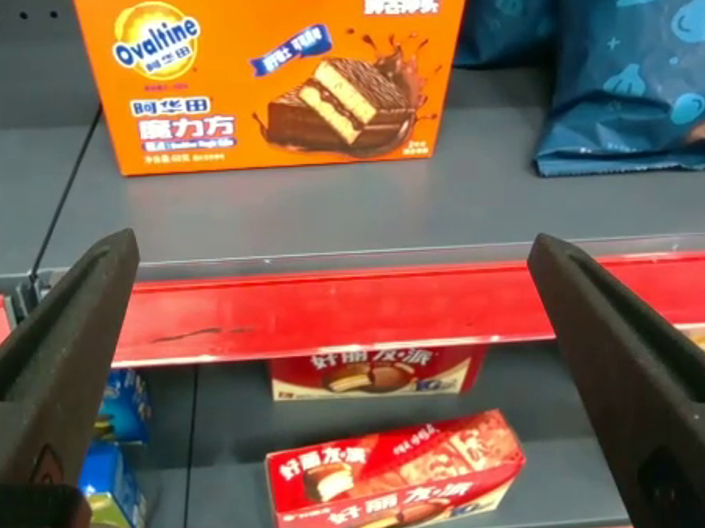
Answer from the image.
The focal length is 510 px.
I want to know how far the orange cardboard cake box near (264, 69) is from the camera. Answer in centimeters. Somewhere near 25.7 cm.
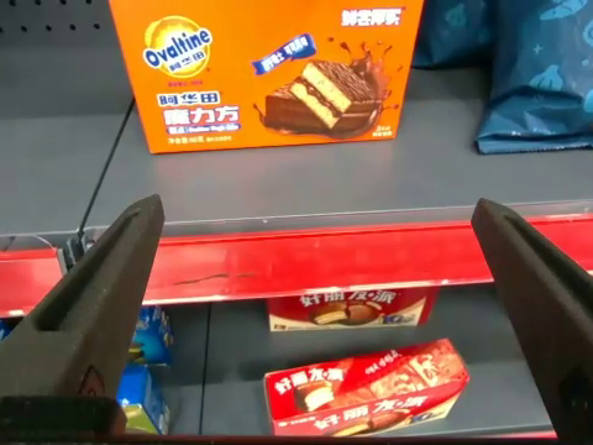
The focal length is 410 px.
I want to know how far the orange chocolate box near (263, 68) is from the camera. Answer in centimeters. Somewhere near 26.0 cm.
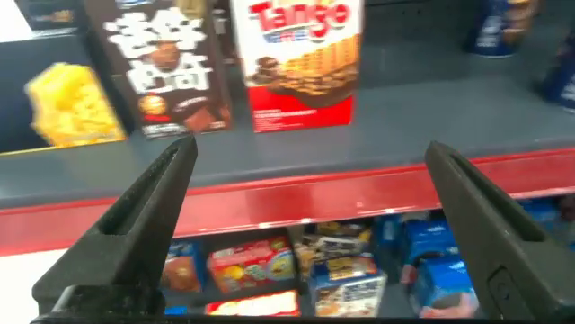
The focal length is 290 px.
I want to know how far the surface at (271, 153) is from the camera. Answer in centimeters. Somewhere near 26.8 cm.
